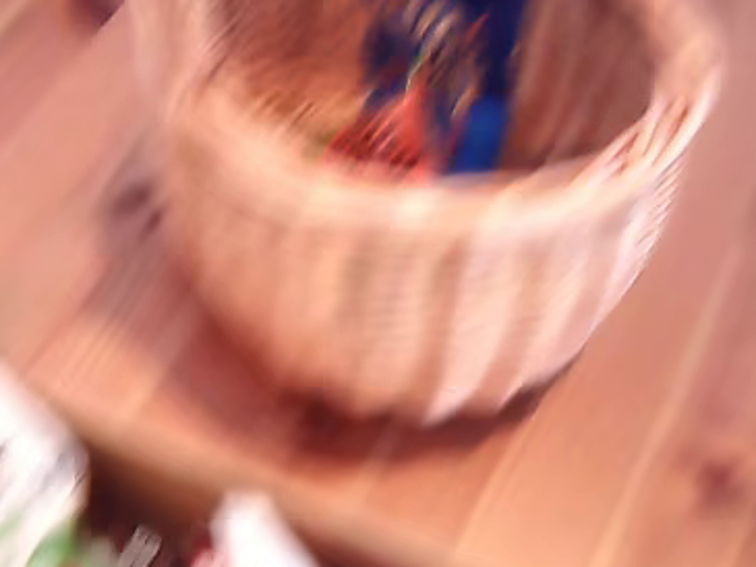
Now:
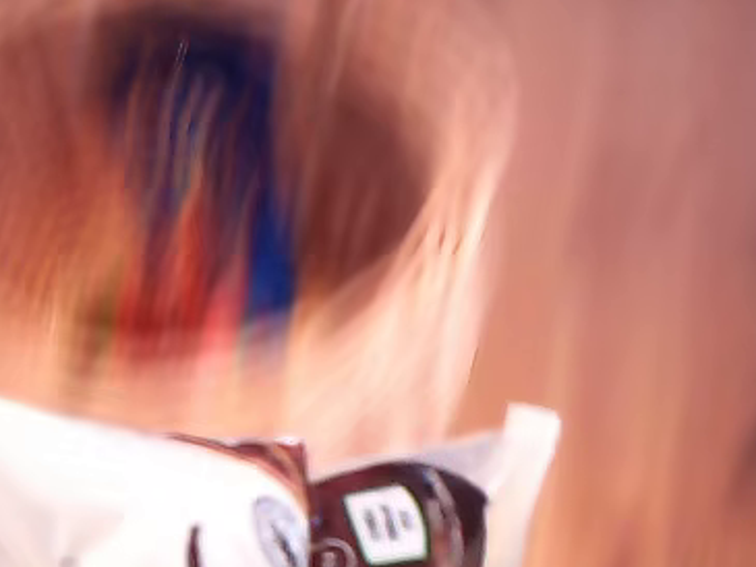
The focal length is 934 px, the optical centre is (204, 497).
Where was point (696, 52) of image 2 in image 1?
out of view
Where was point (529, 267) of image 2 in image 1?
[733, 180]
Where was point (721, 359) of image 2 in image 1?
out of view
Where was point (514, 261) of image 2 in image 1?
[721, 171]
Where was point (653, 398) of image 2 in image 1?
out of view
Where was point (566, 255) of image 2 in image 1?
out of view
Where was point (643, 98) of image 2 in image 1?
out of view
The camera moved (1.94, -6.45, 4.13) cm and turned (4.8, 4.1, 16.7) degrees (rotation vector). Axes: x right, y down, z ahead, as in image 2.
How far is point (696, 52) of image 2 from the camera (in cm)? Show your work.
Same point in image 1: out of view, so can't triangulate
Depth ≈ 46.0 cm
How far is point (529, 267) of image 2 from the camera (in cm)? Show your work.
Same point in image 1: (733, 180)
Lens distortion: small
Corrected for the turn = (733, 180) rotated by (-4.8, -4.1, -16.7) degrees = (541, 153)
Shift in y = 153 - 267 = -114 px
Pixels from centre = 153 - 497 = -344 px
Depth = (focal length · move down - pixels from centre · move ahead) / shift = (934 · (-6.45) - (-344) · 4.13) / (-114) = (-6024.3 - (-1420.72)) / (-114) = -4603.58 / (-114) = 40.4 cm
